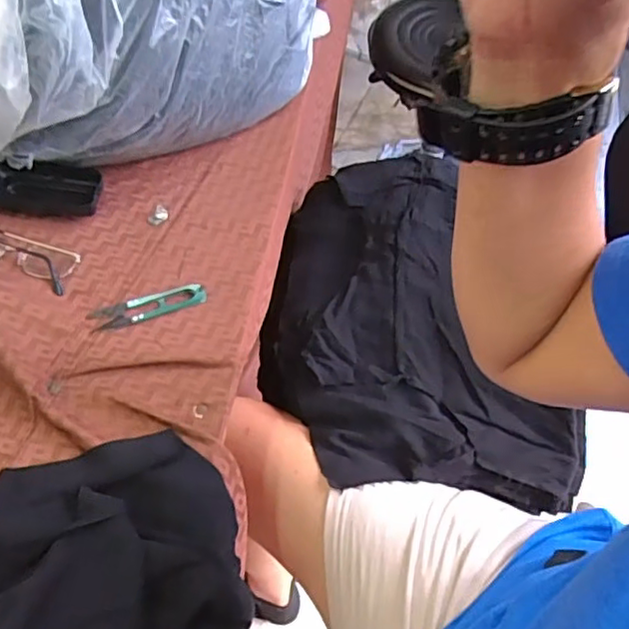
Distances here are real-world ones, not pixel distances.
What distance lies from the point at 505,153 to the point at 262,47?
443 mm

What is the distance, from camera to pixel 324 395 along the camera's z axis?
605mm

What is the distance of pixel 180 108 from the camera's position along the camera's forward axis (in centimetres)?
57.5

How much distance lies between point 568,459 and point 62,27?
567 millimetres

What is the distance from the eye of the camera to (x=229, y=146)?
66.5 cm

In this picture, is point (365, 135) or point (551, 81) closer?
point (551, 81)

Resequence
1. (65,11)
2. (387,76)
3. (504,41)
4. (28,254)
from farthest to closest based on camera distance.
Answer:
1. (387,76)
2. (28,254)
3. (65,11)
4. (504,41)

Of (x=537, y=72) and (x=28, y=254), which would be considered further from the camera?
(x=28, y=254)

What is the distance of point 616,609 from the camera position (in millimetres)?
253

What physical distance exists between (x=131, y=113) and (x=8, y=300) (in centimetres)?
19.4

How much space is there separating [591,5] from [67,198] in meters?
0.539

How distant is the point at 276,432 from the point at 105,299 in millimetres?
205

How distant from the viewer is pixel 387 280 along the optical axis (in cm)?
66.4

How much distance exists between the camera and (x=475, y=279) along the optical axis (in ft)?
1.057

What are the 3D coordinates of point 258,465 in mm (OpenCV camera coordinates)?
(-54, 145, 583)

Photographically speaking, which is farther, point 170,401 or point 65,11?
point 170,401

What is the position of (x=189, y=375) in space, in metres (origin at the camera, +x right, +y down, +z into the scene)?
(-0.104, 0.051, 0.507)

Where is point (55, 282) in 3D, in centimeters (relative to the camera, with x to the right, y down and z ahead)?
(-23.5, -2.9, 55.2)

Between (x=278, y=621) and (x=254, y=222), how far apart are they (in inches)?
26.46

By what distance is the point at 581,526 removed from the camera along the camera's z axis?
50.5cm

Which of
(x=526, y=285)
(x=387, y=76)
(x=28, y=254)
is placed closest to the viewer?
(x=526, y=285)

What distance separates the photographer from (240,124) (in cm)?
65.6

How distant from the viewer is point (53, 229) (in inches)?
23.36
